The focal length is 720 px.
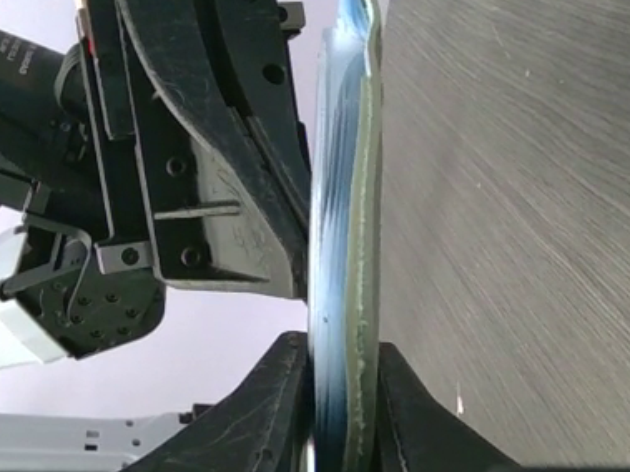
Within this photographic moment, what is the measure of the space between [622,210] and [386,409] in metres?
0.20

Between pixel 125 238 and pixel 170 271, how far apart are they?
0.03 metres

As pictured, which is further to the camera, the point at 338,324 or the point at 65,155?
the point at 65,155

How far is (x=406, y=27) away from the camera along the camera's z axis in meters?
0.56

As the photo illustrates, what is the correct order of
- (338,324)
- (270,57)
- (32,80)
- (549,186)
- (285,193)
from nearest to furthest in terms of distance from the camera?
(338,324), (285,193), (270,57), (32,80), (549,186)

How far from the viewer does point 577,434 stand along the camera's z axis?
0.29 meters

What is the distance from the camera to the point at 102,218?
340 millimetres

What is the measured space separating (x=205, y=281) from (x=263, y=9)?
9.2 cm

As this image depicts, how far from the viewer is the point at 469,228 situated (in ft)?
1.36

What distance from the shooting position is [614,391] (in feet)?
0.87

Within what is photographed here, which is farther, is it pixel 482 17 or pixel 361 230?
pixel 482 17

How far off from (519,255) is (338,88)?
258 millimetres

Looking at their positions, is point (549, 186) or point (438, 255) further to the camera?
point (438, 255)

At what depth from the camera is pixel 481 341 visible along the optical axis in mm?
389

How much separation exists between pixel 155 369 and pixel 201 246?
25.37 inches

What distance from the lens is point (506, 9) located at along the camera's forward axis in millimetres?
386

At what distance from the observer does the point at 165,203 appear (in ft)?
0.77

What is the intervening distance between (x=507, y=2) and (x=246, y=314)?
529 mm

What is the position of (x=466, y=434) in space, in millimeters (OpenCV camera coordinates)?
(19, 25, 89)

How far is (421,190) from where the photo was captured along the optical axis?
50.1 centimetres

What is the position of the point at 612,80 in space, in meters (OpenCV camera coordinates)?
(0.119, -0.062, 0.283)

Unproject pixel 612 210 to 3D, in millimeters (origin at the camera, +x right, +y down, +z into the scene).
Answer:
(117, -10, 277)

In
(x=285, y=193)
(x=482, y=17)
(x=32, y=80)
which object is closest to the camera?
(x=285, y=193)
